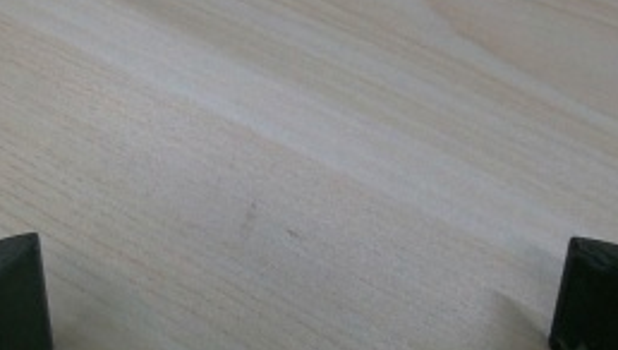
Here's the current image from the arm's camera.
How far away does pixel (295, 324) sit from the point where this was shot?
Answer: 0.099 m
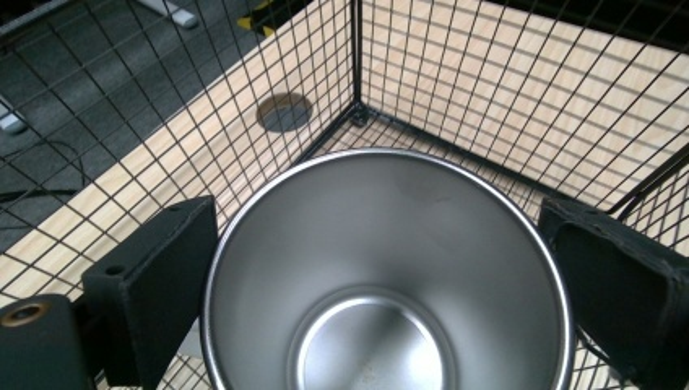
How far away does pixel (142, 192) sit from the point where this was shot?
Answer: 0.268 m
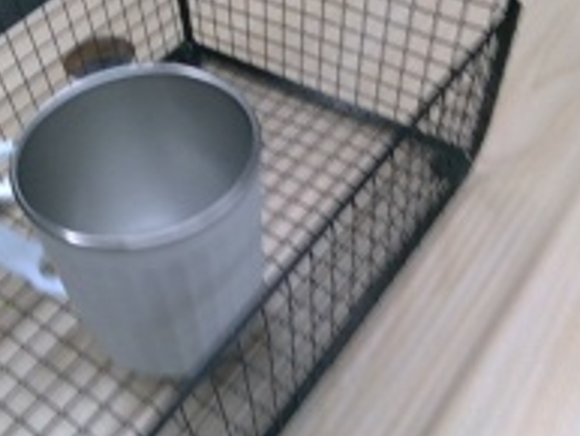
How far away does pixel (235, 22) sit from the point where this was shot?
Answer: 0.471 m
